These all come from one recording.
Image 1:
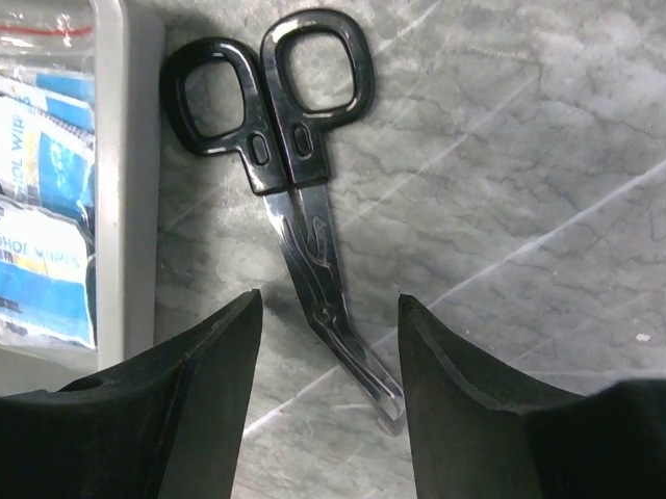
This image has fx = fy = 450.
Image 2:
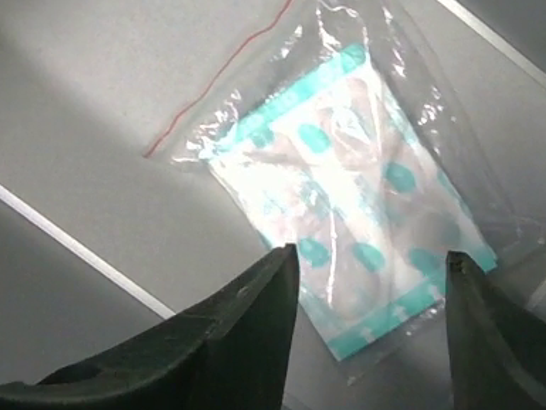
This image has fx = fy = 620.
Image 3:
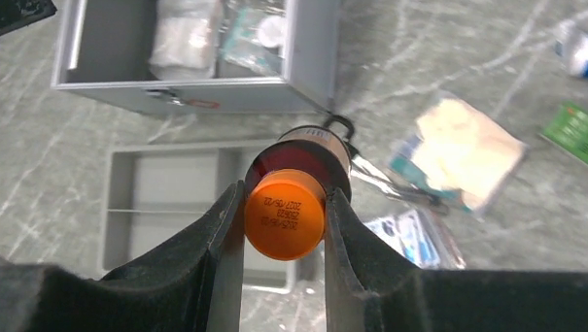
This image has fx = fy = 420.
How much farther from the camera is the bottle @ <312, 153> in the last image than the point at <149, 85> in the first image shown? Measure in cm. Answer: 4.4 cm
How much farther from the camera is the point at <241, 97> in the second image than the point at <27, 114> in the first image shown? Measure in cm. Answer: 7.9 cm
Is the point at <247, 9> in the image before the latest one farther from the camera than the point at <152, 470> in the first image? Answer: yes
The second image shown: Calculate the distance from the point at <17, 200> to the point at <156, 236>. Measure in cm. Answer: 5.0 cm
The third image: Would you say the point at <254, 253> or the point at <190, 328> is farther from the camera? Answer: the point at <254, 253>
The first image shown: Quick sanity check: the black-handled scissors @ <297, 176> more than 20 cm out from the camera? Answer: no
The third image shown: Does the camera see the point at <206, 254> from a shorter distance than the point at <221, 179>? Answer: yes
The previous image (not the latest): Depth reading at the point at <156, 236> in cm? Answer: 22.8 cm
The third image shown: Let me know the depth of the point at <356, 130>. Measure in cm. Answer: 41.4 cm
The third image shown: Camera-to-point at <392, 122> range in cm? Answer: 40.1 cm
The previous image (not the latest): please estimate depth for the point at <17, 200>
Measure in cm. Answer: 23.5 cm
